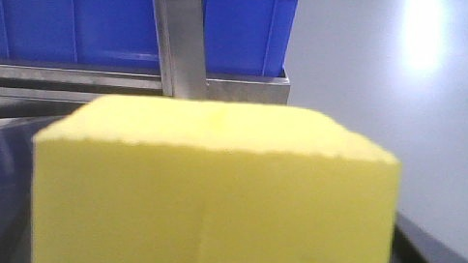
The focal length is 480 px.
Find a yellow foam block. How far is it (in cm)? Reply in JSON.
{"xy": [197, 224], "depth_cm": 7.4}
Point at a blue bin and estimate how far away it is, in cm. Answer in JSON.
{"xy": [53, 12], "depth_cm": 68.5}
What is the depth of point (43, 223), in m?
0.074
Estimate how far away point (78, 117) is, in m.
0.085
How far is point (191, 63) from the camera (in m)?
0.644
